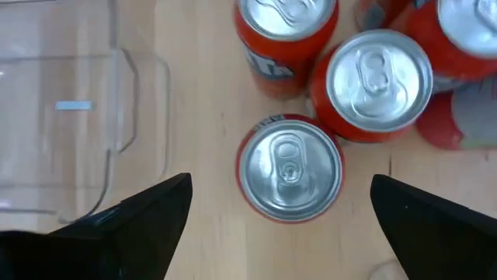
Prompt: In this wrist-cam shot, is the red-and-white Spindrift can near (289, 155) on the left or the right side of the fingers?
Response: right

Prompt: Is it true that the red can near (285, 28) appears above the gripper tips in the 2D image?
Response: yes

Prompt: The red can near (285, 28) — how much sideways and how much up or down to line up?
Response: right by 0.4 inches and up by 2.7 inches

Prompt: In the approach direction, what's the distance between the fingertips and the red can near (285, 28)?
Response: 2.3 inches

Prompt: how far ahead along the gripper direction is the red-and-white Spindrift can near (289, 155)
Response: 1.1 inches

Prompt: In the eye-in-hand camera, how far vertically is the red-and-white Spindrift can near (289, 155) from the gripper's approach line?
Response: up by 0.1 inches

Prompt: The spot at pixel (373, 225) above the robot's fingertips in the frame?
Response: no

